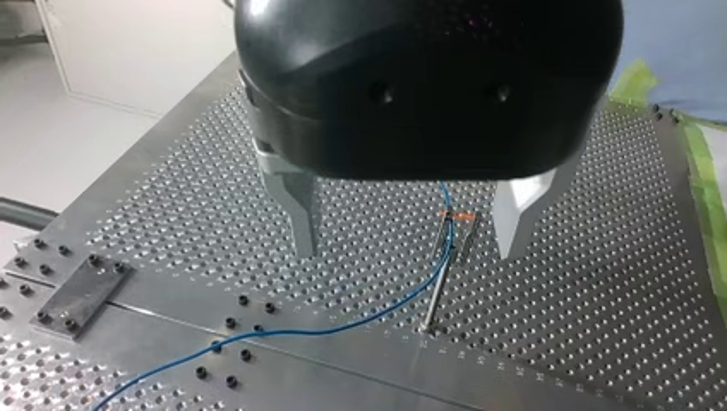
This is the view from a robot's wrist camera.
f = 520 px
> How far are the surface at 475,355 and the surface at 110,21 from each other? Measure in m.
1.720
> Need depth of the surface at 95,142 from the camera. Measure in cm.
183.5
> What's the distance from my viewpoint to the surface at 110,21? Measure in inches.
67.8
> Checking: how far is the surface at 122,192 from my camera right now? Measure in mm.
661
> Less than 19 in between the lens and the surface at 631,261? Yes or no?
no
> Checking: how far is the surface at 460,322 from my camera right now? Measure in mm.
568
